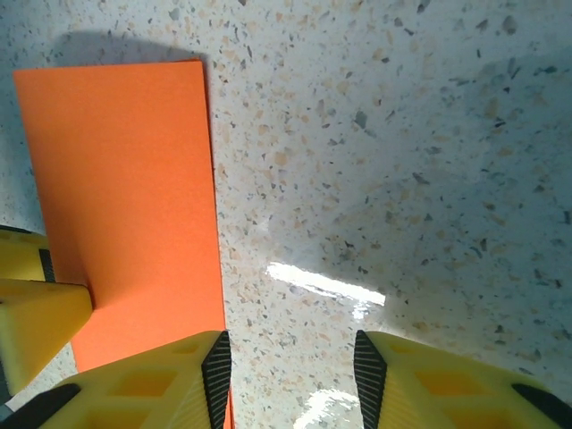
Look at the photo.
Question: How much more distant from the viewpoint is point (147, 113) than point (366, 45)? Give it in inches. Return JSON.
Answer: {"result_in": 1.5}

Question: Please report how much more distance separates the camera from point (385, 309) than from point (416, 354). Give it in inches. Return JSON.
Answer: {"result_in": 1.1}

Question: Looking at this photo, what's the depth of point (86, 283)? Give it in inches. Return JSON.
Answer: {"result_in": 6.0}

Question: At what distance from the camera does point (238, 65) appear? Give it in inches. Return JSON.
Answer: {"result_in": 4.1}

Question: what is distance of point (418, 215) to the camera
Give it in inches. Return JSON.
Answer: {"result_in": 3.5}

